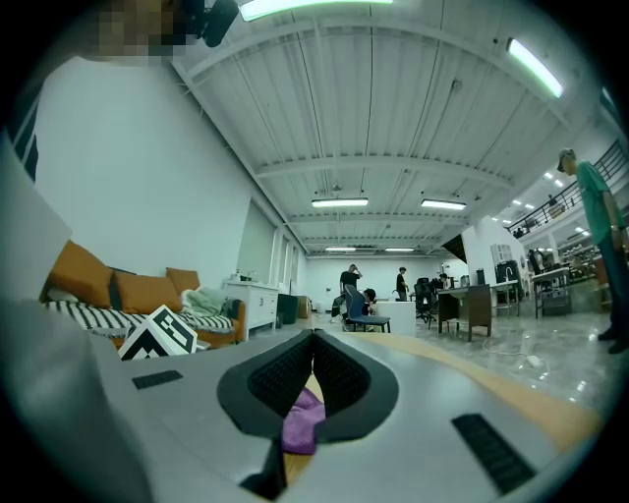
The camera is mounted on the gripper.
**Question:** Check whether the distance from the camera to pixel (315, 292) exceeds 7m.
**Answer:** no

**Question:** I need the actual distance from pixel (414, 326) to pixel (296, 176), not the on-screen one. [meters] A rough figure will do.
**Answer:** 3.7m

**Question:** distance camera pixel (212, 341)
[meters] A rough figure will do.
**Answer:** 1.0m

